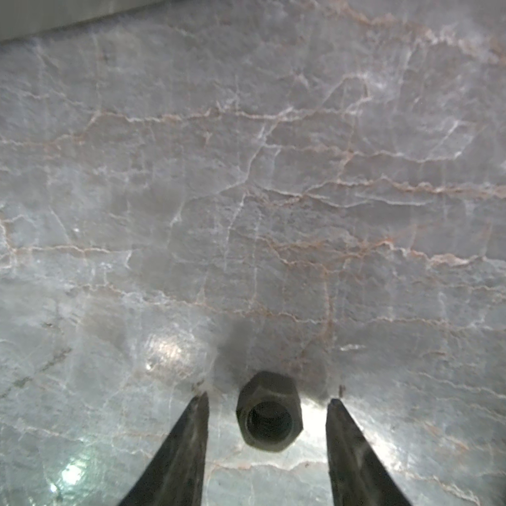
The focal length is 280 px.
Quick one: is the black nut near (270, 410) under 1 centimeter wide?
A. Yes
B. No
B
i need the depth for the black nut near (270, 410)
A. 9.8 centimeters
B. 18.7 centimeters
A
